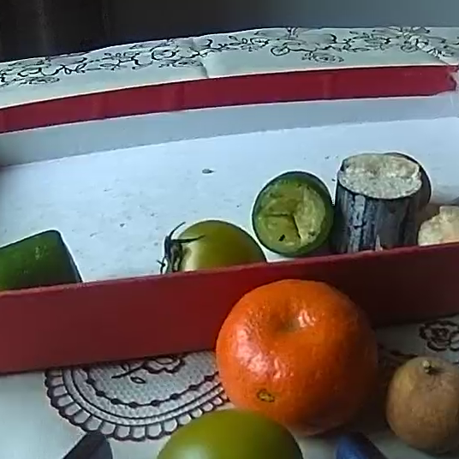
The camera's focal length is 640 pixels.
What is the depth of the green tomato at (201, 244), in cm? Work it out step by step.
True span ~ 3.0 cm
Edge pixels: (164, 249), (254, 238)
Apparent span = sqrt((254 - 164)**2 + (249 - 238)**2) = 91 px
Distance = focal length * true span / apparent span = 640 * 3.0 / 91 = 21.1 cm
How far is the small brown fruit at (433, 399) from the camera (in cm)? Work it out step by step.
True span ~ 2.5 cm
Edge pixels: (420, 451), (443, 360)
Apparent span = sqrt((443 - 420)**2 + (451 - 360)**2) = 94 px
Distance = focal length * true span / apparent span = 640 * 2.5 / 94 = 17.0 cm
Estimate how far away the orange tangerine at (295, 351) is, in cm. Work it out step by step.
True span ~ 4.6 cm
Edge pixels: (224, 319), (377, 388)
Apparent span = sqrt((377 - 224)**2 + (388 - 319)**2) = 168 px
Distance = focal length * true span / apparent span = 640 * 4.6 / 168 = 17.5 cm
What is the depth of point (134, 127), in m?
0.34
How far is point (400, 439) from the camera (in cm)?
16.5
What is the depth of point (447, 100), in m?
0.36
